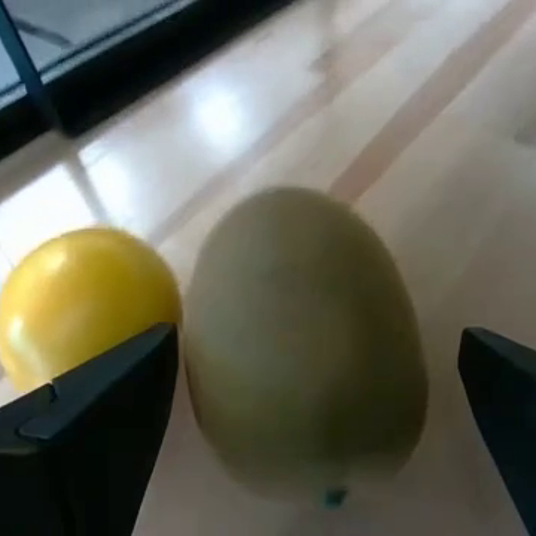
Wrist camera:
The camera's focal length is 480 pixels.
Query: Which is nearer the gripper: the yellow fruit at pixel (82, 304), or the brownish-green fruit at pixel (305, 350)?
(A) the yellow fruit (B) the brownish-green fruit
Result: B
